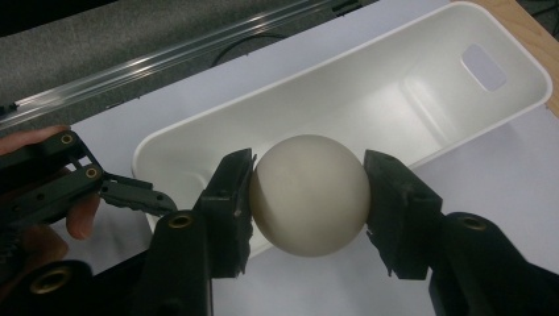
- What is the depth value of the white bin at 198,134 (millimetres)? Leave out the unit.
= 207
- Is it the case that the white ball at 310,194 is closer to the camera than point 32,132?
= yes
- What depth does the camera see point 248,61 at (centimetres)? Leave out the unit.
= 31.8
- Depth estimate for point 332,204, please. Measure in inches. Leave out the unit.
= 3.3
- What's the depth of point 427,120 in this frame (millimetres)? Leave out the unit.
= 285
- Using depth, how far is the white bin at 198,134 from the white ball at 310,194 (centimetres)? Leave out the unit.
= 14.3
